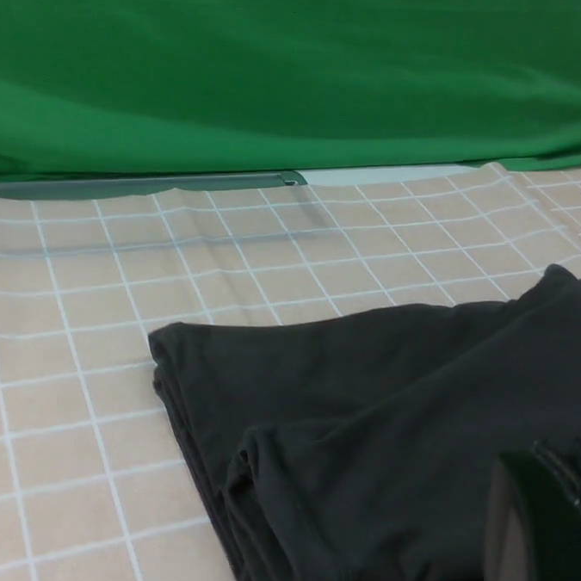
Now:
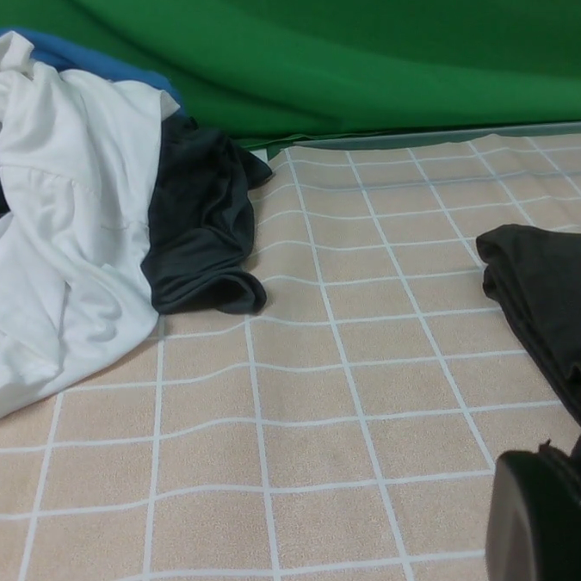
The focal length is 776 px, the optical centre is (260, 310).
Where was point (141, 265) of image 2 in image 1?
out of view
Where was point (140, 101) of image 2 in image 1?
out of view
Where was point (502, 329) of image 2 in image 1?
[166, 434]
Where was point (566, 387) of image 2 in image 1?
[214, 504]
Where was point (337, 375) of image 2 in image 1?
[9, 507]
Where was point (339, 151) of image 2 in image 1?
[24, 200]
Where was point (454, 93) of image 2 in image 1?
[139, 142]
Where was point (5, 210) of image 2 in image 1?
out of view
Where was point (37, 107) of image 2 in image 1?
out of view
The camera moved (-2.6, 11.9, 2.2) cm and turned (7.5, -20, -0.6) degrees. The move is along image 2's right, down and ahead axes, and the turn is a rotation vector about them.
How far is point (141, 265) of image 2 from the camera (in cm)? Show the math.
Match in image 1: out of view, so can't triangulate
Estimated depth ≈ 43.8 cm
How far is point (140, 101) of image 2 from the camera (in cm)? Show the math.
Match in image 1: out of view, so can't triangulate
Estimated depth ≈ 49.8 cm
